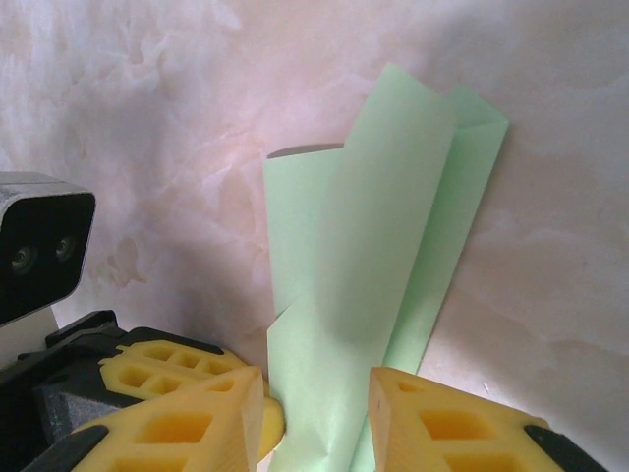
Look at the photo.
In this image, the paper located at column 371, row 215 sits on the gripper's right.
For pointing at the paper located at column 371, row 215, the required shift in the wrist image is up.
